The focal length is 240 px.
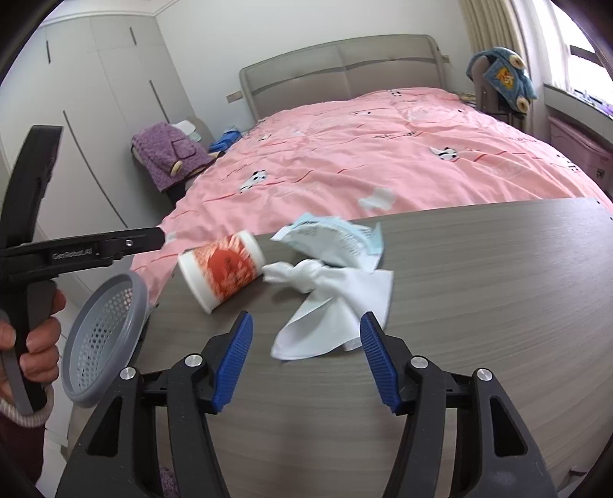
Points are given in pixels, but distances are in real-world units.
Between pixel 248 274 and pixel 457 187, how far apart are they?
0.403m

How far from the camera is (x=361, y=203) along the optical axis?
0.436 meters

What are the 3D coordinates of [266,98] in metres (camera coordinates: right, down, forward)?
(-0.374, -1.450, 1.787)

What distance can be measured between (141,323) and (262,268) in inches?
7.76

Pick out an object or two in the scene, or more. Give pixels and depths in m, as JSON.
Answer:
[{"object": "bed", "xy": [383, 165], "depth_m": 0.497}]

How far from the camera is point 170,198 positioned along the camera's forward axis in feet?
4.437

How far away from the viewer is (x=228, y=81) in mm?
1788

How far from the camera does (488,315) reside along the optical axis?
0.496 ft

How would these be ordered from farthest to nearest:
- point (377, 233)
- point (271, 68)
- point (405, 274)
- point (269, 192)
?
1. point (271, 68)
2. point (269, 192)
3. point (377, 233)
4. point (405, 274)

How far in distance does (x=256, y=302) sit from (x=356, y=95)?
2.146m

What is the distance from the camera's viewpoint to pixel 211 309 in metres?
0.224

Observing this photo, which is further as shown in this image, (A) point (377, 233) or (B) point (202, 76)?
(B) point (202, 76)

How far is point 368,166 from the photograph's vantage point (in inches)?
20.23

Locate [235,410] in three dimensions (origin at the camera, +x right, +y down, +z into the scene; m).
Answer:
(-0.059, 0.128, 0.159)

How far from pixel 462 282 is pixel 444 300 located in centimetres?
2.8

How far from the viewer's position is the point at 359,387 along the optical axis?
0.151 metres

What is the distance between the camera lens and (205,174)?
101.8 cm

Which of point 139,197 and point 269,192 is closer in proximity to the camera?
point 269,192
